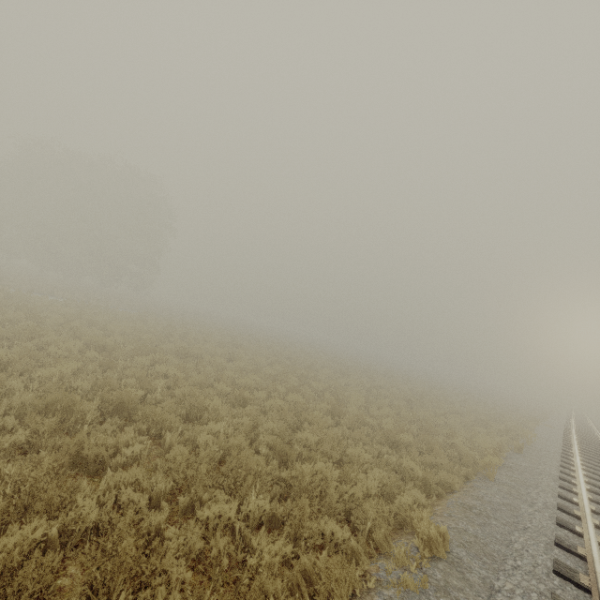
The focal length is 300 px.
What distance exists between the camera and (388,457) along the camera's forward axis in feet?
27.0

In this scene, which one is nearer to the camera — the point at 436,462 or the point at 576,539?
the point at 576,539

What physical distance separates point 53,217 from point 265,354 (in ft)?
112

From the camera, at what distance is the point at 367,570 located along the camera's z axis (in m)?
3.93

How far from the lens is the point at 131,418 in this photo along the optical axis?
22.3ft

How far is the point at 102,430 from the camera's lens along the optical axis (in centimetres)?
568

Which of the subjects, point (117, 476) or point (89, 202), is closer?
point (117, 476)

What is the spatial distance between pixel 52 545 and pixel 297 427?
6561 mm

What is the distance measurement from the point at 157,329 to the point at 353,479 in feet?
53.8

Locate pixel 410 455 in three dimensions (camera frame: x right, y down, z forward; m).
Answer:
(3.16, 4.44, 8.59)

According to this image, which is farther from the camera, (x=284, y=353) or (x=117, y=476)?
(x=284, y=353)

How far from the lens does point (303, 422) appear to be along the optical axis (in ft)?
30.3

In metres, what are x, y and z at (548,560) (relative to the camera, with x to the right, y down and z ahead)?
(3.82, 3.99, 4.60)

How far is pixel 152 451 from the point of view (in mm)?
5945

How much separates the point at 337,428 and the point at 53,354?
8.78 metres

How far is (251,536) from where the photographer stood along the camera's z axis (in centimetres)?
376

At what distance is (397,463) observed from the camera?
7.95 meters

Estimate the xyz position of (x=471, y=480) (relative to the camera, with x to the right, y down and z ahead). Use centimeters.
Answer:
(459, 485, 805)

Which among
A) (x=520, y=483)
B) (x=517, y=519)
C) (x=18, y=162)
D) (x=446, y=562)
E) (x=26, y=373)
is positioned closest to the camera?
(x=446, y=562)

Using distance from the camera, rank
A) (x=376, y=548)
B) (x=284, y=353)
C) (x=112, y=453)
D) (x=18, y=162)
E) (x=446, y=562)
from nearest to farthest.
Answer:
1. (x=446, y=562)
2. (x=376, y=548)
3. (x=112, y=453)
4. (x=284, y=353)
5. (x=18, y=162)
